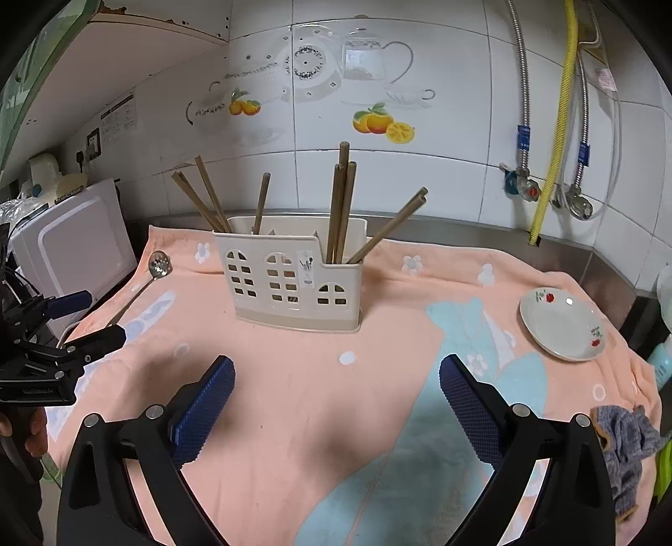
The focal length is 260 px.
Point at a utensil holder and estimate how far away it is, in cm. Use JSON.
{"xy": [281, 281], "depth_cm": 31.8}
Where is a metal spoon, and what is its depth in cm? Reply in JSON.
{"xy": [159, 262], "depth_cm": 48.1}
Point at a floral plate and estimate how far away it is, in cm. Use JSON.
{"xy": [554, 319], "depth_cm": 32.8}
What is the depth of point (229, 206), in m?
0.472
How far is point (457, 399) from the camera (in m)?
0.090
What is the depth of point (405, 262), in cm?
43.7
